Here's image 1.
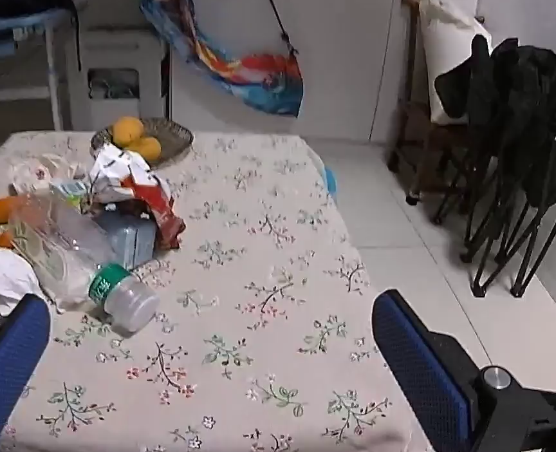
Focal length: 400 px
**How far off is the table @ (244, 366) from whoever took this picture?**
about 315 mm

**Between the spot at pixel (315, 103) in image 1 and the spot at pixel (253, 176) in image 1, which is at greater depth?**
the spot at pixel (315, 103) in image 1

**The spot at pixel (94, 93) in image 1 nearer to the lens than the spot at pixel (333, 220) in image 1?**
no

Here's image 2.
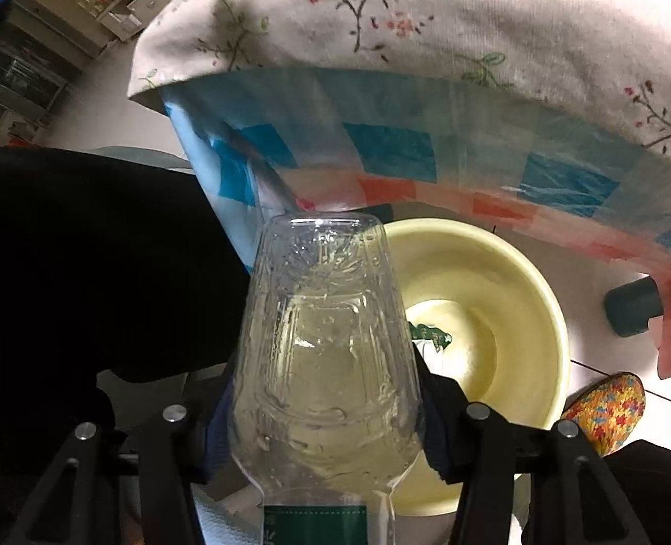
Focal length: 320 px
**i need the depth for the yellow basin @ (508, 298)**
about 248 mm

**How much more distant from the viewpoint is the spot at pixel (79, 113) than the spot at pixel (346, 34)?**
about 1601 mm

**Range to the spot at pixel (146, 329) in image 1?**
about 333 mm

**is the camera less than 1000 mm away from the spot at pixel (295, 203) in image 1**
yes

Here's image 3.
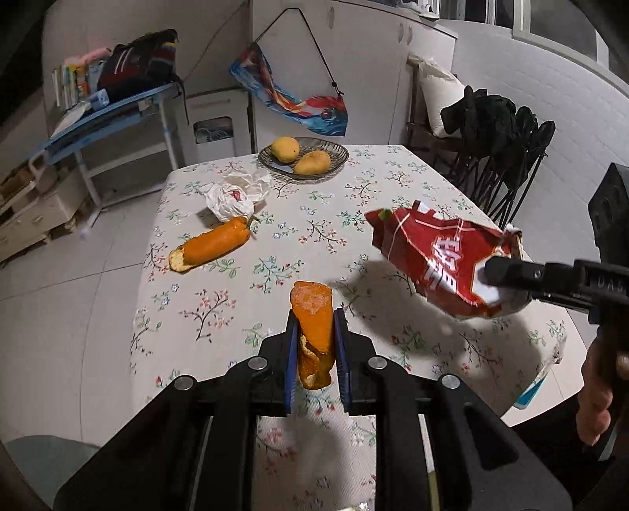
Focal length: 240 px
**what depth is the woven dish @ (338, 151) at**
about 401 mm

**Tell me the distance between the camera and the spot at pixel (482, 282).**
about 129 mm

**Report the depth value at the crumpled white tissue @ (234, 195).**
about 278 mm

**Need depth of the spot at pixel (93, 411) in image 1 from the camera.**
about 249 mm

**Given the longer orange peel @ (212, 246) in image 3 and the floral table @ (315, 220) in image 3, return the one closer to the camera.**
the longer orange peel

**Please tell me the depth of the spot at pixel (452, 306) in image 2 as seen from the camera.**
about 412 mm

